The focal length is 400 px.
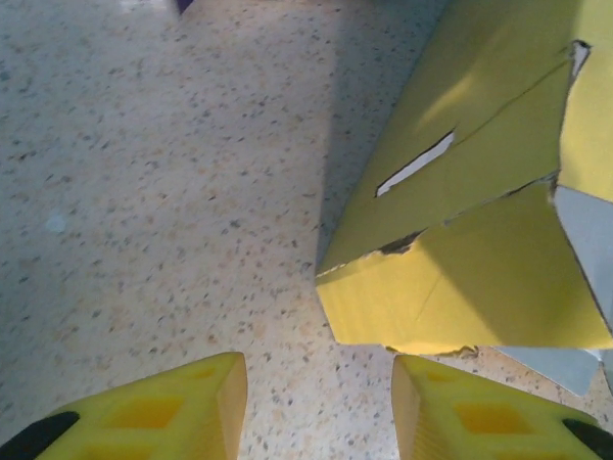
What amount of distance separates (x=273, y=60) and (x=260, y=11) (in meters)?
0.03

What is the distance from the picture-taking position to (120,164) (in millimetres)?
178

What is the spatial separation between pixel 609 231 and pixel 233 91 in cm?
24.7

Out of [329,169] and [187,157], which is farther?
[329,169]

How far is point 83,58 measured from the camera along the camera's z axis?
0.19 m

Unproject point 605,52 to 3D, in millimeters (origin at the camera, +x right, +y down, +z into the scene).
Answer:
(61, -36, 80)

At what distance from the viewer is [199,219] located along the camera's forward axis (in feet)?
0.59

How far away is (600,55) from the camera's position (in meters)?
0.08

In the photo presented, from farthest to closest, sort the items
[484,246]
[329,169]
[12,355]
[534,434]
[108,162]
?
[329,169], [108,162], [12,355], [484,246], [534,434]

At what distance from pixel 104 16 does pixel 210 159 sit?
0.293ft

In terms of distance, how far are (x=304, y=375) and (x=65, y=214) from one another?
0.12 metres

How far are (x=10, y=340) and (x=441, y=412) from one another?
6.17 inches

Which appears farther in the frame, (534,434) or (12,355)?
(12,355)

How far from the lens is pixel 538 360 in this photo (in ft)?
0.69

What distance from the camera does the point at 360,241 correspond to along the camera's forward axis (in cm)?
15.1

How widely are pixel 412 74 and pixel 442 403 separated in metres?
0.22

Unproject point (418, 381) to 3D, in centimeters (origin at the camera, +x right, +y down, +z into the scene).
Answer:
(2.1, 2.9, 7.5)

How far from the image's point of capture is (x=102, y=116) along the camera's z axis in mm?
181

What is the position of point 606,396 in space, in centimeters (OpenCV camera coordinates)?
(16.8, 9.3, 21.7)

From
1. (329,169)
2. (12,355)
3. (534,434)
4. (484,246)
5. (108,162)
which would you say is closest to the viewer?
(534,434)

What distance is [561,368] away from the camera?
213 millimetres

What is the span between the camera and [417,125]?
16.6 centimetres

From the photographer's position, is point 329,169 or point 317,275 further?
point 329,169
